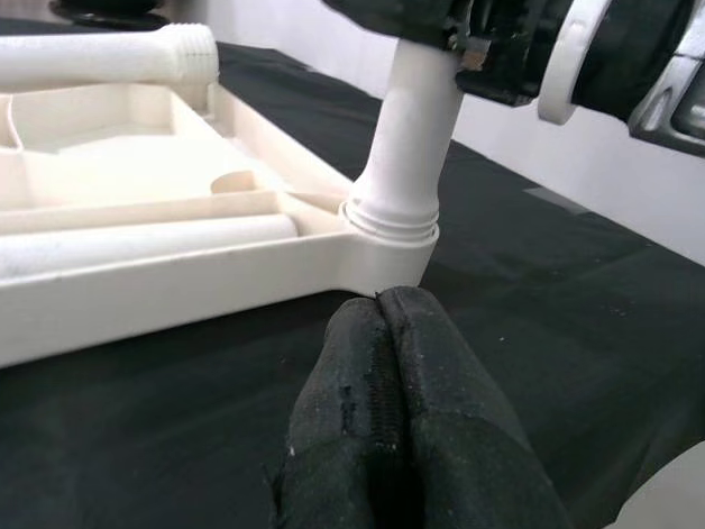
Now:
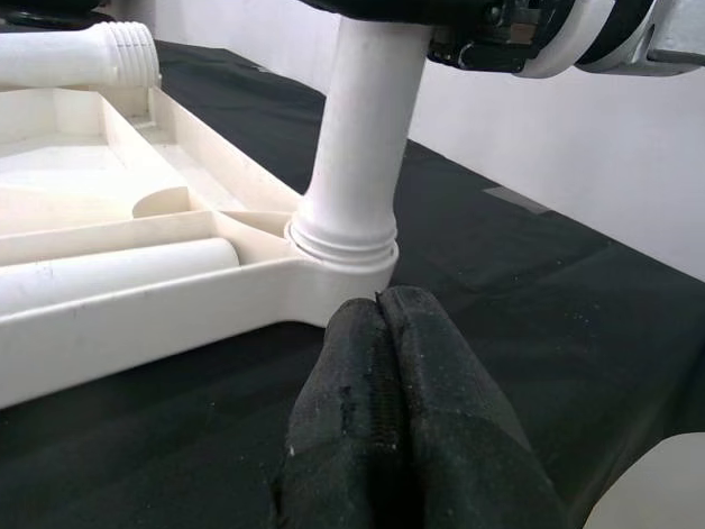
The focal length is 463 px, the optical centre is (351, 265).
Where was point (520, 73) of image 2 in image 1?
moved
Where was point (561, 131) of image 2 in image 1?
[605, 134]
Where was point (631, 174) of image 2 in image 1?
[674, 177]
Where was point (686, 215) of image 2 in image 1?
out of view
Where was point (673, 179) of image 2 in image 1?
out of view
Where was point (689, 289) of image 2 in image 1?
out of view
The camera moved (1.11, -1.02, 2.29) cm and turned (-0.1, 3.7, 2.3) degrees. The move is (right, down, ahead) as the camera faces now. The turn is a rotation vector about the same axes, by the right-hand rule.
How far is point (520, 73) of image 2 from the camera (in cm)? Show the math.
In image 1: it moved, so can't triangulate
Depth by eye: about 20.3 cm
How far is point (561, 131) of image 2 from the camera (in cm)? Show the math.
In image 1: (605, 134)
Lens distortion: small
Corrected for the turn = (605, 134) rotated by (0.1, -3.7, -2.3) degrees = (562, 128)
Shift in y = 128 - 131 = -3 px, too small to triangulate
Depth by eye: about 45.1 cm
